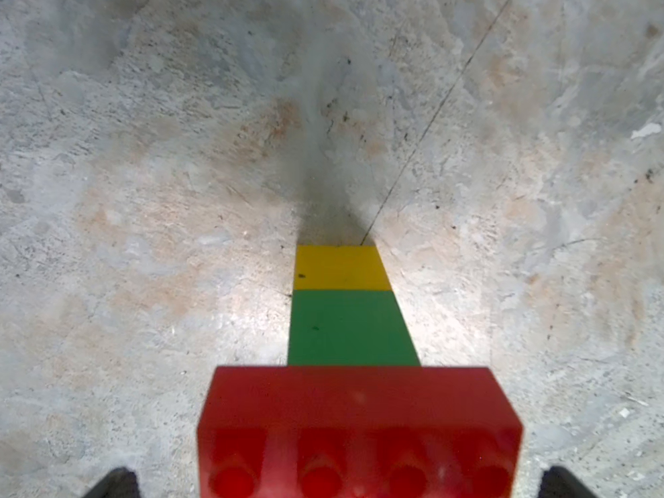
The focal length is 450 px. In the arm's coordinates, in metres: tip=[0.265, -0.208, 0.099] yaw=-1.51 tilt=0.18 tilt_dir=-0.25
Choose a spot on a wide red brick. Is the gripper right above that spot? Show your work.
Wide red brick: at (360, 465)
Going straight down, the gripper lands at: (338, 484)
Gap right in the image ≈ 0.004 m
Gap up in the image ≈ 0.010 m
Image right, in the arm's axes = (cos(yaw), sin(yaw)) = (cos(-1.51), sin(-1.51)) = (0.061, -0.998)
Image up, in the arm's axes = (-sin(yaw), cos(yaw)) = (0.998, 0.061)
Move = gap right × image right + gap up × image up = 0.004 × (0.061, -0.998) + 0.010 × (0.998, 0.061) = (0.010, -0.003) m
Target = tip + move = (0.265, -0.208) + (0.010, -0.003) = (0.275, -0.211) m
Length of the move = √(0.010² + (-0.003)²) = 0.010 m
Lined up (within 0.02 m)? 0.010 < 0.02, so yes
